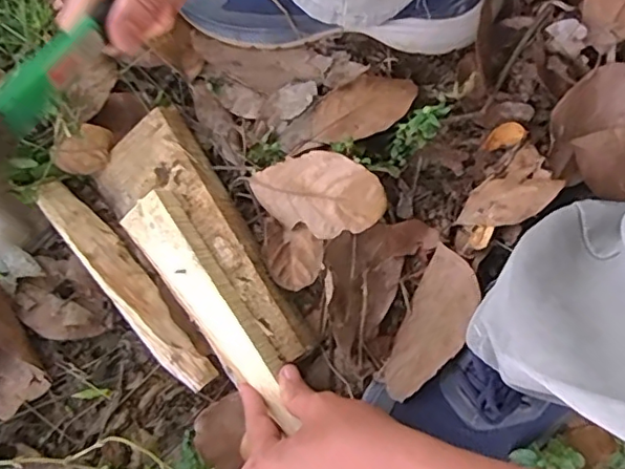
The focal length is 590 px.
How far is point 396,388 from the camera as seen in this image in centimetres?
42.2

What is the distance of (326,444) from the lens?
346 mm

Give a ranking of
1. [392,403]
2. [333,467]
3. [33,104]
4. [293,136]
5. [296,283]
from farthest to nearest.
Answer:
[293,136] > [296,283] > [392,403] > [333,467] > [33,104]

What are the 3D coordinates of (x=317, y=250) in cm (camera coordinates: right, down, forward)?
(0.4, 1.3, 48.4)

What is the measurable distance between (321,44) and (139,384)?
0.346 metres

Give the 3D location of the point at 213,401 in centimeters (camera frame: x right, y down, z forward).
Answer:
(-7.9, 13.3, 46.4)

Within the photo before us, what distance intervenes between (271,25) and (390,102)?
0.432ft

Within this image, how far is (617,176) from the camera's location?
501 millimetres

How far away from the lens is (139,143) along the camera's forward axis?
0.484 metres

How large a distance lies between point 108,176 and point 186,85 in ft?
0.356

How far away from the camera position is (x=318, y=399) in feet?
1.229

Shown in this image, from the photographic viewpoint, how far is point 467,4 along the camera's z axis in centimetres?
51.0

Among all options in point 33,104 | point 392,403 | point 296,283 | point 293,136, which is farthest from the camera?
point 293,136

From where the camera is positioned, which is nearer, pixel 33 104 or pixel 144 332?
pixel 33 104

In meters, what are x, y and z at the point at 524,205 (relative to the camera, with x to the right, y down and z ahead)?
(0.166, -0.023, 0.471)

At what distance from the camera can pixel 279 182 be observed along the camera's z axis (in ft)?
1.563

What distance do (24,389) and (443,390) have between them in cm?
32.0

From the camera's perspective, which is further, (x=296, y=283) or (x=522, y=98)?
(x=522, y=98)

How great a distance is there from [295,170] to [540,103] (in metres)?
0.225

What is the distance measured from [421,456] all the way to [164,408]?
0.752 ft

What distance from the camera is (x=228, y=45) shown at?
1.789ft

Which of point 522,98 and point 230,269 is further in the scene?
point 522,98

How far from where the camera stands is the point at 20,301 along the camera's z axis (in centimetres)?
46.4
